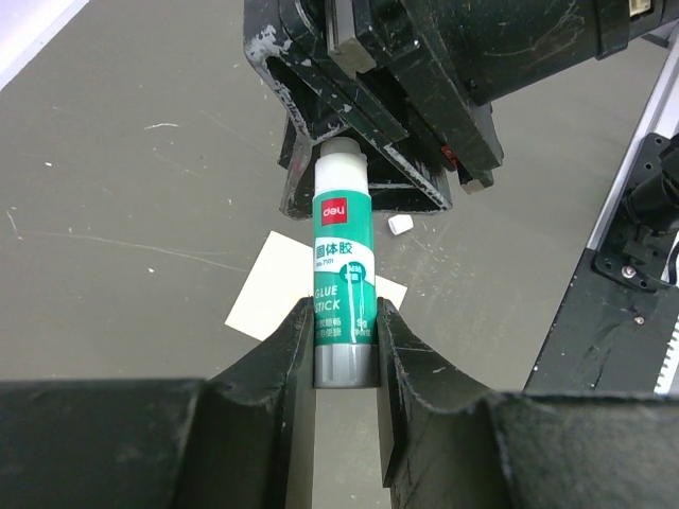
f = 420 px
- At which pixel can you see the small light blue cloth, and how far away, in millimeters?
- I don't see any small light blue cloth in this image.
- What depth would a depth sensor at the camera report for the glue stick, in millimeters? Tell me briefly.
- About 126 mm from the camera.
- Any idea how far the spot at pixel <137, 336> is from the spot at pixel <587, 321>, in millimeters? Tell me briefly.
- Estimated: 475 mm.
